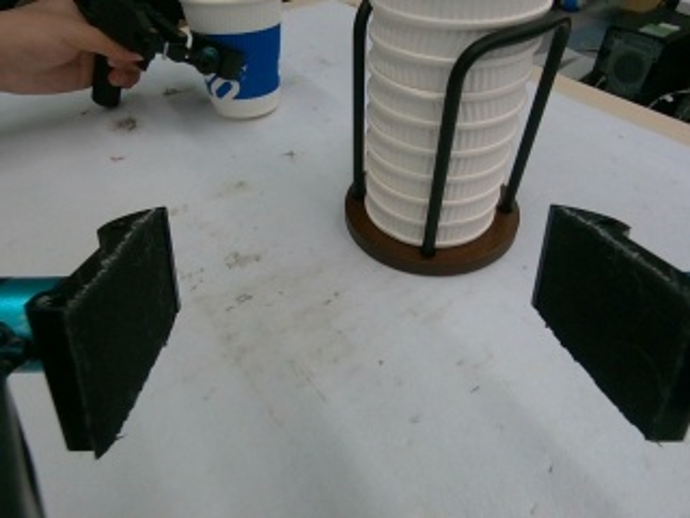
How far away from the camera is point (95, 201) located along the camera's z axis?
319mm

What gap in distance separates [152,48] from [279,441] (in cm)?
28.2

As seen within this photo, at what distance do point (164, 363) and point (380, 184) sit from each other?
0.477ft

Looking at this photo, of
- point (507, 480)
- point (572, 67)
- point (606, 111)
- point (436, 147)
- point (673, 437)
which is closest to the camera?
point (673, 437)

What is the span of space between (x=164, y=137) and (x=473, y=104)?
10.59 inches

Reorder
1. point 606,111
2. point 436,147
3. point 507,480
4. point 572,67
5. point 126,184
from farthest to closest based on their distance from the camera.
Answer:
point 572,67, point 606,111, point 126,184, point 436,147, point 507,480

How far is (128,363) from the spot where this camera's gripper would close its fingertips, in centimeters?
5.3

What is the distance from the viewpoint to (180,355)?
9.02 inches

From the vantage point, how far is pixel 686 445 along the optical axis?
0.20 meters

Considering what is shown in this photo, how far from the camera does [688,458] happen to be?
0.20 metres

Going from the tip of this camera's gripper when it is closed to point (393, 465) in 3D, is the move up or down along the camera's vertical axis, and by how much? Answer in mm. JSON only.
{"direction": "down", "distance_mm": 78}

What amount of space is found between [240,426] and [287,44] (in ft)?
1.46

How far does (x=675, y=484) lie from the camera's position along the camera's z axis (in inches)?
7.46

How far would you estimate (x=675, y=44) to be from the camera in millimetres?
1312

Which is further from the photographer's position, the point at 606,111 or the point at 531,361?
the point at 606,111

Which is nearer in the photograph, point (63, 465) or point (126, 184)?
point (63, 465)

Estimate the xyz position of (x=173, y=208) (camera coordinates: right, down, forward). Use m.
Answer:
(-0.117, -0.035, 0.313)

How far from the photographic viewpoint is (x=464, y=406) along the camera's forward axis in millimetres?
212

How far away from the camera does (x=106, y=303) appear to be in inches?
2.96

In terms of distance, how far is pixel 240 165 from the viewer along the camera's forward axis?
13.74 inches

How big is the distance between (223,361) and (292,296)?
5.2 cm

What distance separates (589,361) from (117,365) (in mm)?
89

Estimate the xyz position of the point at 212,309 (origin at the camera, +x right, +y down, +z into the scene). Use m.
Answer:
(-0.072, 0.027, 0.250)

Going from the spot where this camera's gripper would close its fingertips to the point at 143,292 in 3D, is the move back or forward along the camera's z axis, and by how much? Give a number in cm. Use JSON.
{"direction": "back", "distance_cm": 2.4}

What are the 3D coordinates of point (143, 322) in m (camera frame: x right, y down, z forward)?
(-0.039, 0.012, 0.089)

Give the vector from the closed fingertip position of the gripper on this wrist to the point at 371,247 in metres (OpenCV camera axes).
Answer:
(0.013, -0.013, 0.159)
